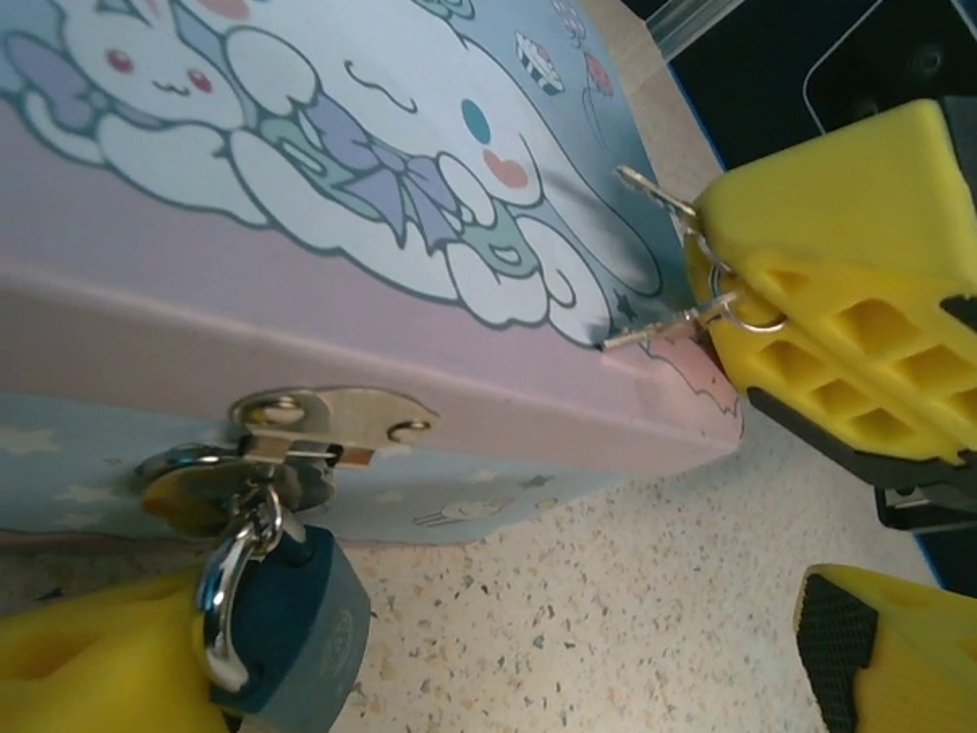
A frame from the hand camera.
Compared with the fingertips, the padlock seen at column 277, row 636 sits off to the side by 3cm left.
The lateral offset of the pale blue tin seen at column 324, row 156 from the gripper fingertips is 2cm left.
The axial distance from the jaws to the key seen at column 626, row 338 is 2cm.
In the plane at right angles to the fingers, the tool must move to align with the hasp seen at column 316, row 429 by 2cm left and 4cm up.
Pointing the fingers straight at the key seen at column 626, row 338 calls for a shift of 2cm right and 3cm up.
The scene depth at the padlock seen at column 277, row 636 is 8cm.
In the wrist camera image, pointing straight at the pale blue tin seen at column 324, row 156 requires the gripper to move up.
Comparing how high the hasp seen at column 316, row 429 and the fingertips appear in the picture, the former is higher.
